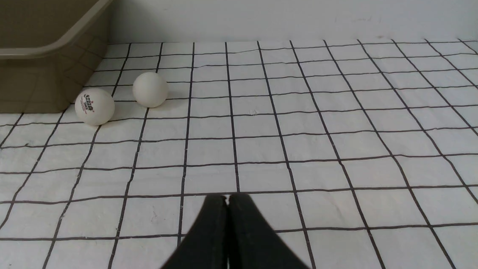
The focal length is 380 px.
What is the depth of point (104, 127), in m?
0.414
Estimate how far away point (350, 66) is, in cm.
50.0
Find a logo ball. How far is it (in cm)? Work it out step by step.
Position in the image: (95, 106)
Opposite edges: (90, 125), (98, 88)
Apparent span = sqrt((98 - 90)^2 + (125 - 88)^2) = 38 px
Actual span ≈ 4.0 cm
Depth = focal length * actual span / apparent span = 380 * 4.0 / 38 = 40.0 cm
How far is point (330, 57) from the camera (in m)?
0.523
